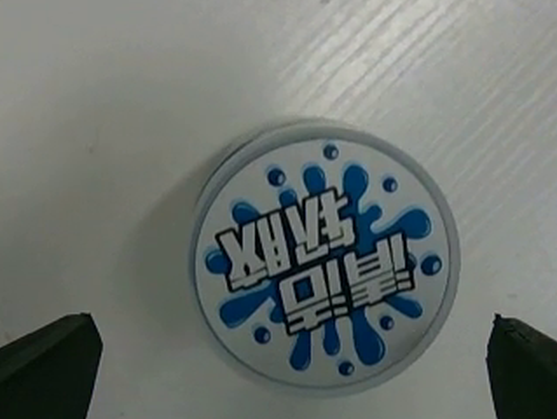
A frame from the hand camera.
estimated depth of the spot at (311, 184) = 15.3 cm
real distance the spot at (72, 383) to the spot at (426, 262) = 8.1 cm
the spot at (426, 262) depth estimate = 15.6 cm
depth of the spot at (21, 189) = 21.5 cm
